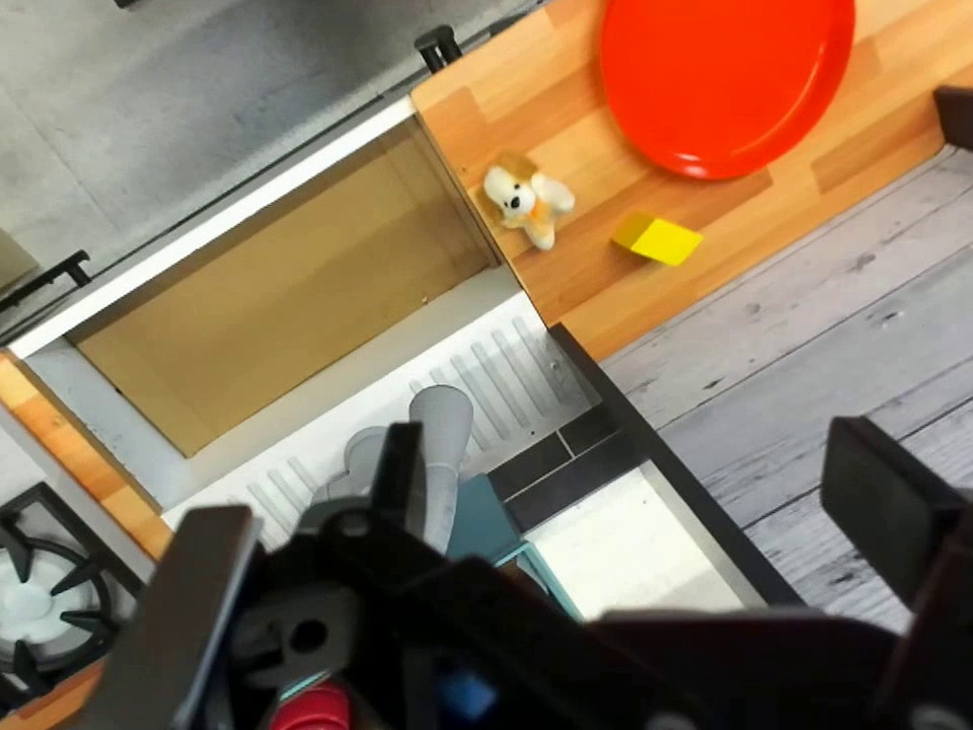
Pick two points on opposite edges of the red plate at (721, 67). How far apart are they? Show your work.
True size ≈ 16.3 cm
Edges: (606, 89), (836, 89)
Apparent size = 836 − 606 = 230 px
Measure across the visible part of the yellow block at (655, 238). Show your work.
True size ≈ 5.3 cm
Edges: (620, 225), (691, 252)
Apparent size = √((691 − 620)² + (252 − 225)²) = 76 px
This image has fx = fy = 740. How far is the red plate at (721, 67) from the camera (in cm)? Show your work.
Depth = focal length × true size / apparent size = 740 × 16.3 / 230 = 52.4 cm
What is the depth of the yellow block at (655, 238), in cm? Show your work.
Depth = focal length × true size / apparent size = 740 × 5.3 / 76 = 51.6 cm
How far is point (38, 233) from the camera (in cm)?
99.5
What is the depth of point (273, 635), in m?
0.11
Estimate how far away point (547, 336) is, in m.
0.56
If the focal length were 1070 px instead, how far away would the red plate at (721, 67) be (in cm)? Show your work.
Depth = focal length × true size / apparent size = 1070 × 16.3 / 230 = 75.8 cm
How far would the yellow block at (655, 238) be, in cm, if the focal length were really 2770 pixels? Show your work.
Depth = focal length × true size / apparent size = 2770 × 5.3 / 76 = 193.2 cm
